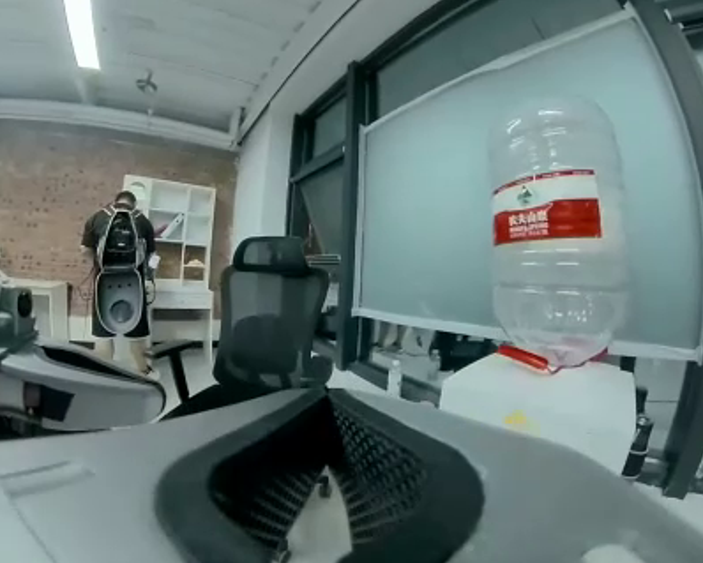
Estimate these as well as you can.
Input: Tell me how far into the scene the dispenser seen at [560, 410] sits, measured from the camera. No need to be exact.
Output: 29 cm.
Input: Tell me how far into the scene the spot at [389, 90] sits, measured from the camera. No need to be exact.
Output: 153 cm.
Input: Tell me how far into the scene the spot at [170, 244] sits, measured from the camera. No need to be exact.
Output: 248 cm.
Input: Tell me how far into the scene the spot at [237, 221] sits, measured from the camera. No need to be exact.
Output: 275 cm.
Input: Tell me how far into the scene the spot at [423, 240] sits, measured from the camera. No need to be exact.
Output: 130 cm.
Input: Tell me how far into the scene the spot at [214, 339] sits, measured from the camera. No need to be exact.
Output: 259 cm.
